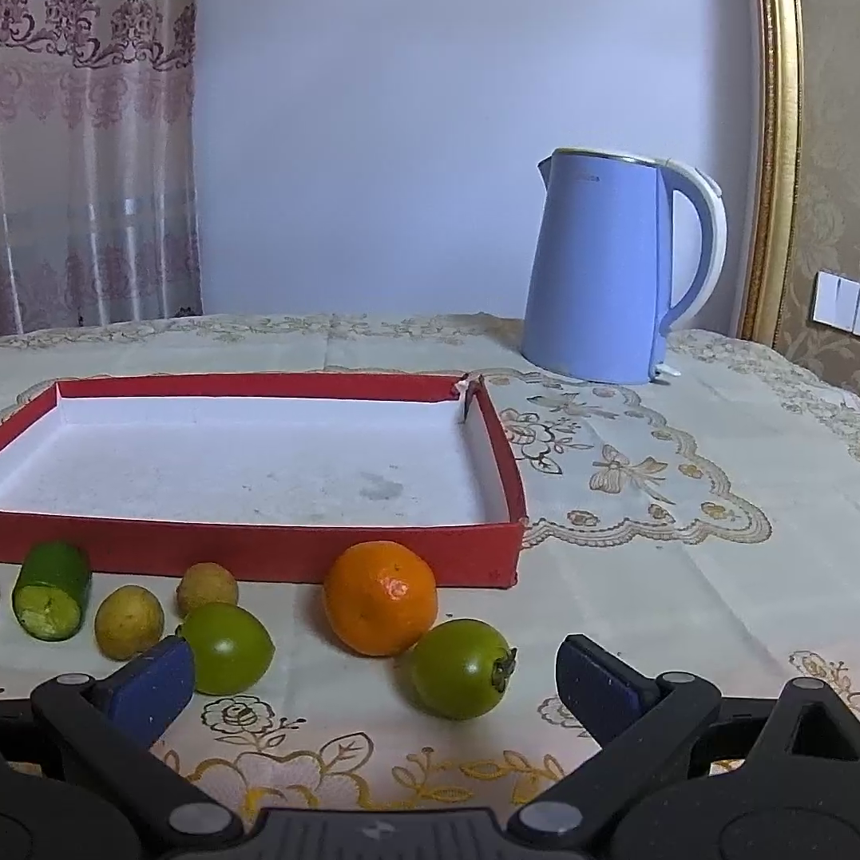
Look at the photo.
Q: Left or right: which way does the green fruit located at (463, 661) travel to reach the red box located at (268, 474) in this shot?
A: left
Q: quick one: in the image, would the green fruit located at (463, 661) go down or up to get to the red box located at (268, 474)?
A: up
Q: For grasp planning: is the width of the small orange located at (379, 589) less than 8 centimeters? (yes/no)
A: yes
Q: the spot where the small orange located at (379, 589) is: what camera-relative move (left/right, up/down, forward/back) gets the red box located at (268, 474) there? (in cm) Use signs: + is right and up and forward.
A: 6.5, -4.7, -13.9
